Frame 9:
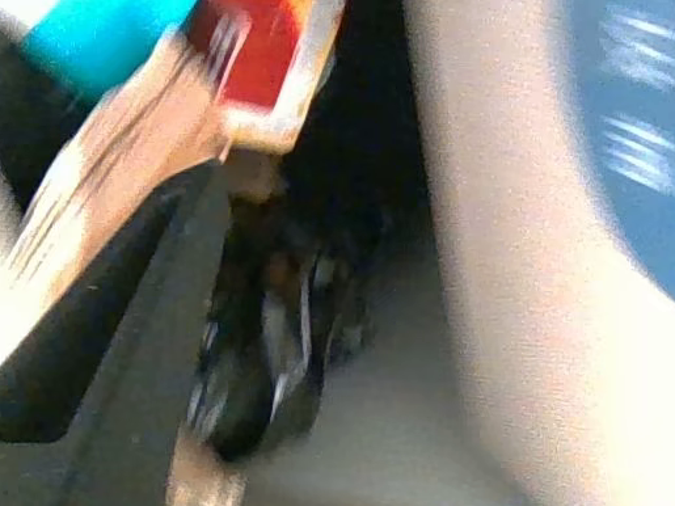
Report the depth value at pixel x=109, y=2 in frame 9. 176 millimetres
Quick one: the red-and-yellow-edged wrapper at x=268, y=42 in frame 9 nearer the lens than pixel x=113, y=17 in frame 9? no
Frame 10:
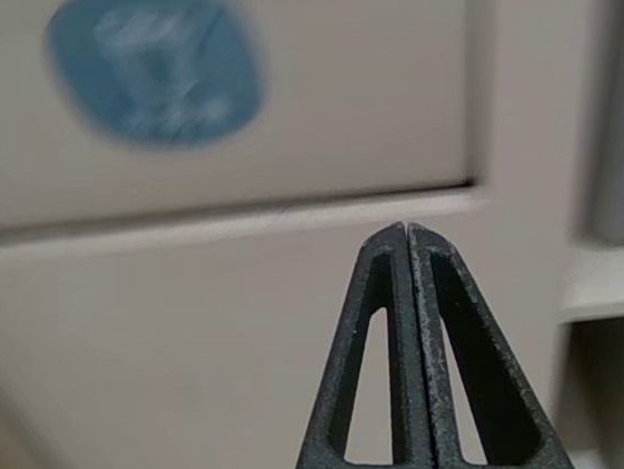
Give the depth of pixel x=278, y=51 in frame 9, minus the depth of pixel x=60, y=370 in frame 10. -193 millimetres
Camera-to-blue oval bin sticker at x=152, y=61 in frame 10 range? 353 millimetres
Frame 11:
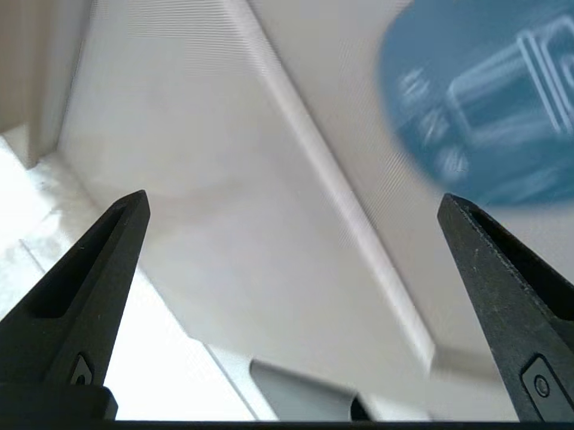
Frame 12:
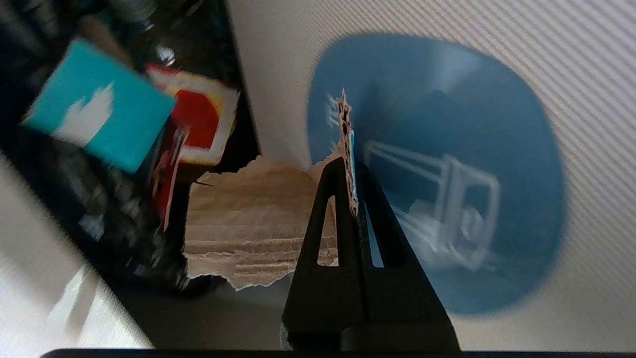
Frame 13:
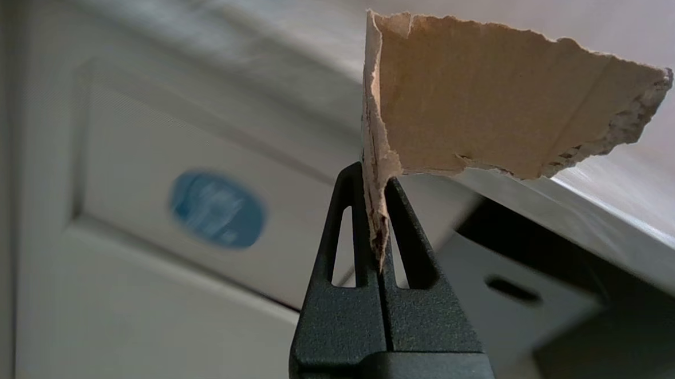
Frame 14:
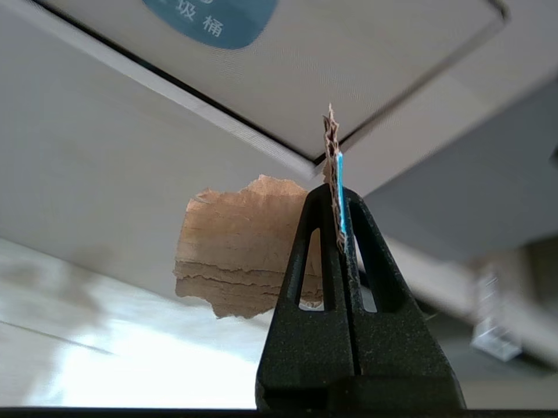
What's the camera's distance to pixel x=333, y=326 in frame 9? 282 millimetres
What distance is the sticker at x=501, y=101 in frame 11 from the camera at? 154 millimetres
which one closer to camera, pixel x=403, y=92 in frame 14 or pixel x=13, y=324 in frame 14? pixel x=403, y=92 in frame 14
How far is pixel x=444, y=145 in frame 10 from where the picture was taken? 389 millimetres
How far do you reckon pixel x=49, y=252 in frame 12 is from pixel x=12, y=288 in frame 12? 12 millimetres
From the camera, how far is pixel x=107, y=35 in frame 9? 179 millimetres
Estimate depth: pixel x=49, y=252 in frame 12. 97 millimetres
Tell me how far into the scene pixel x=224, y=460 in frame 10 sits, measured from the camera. 587 millimetres
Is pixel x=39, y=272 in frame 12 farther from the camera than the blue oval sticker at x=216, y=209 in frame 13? no
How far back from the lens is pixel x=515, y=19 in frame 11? 135 millimetres
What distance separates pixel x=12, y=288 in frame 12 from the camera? 89 millimetres
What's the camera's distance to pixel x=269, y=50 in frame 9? 309 millimetres
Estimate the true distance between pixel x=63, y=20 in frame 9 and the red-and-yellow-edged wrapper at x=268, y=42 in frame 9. 138 millimetres
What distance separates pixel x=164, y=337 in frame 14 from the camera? 763 millimetres
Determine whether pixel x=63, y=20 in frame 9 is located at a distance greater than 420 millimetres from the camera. no
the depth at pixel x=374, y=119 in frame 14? 283 millimetres
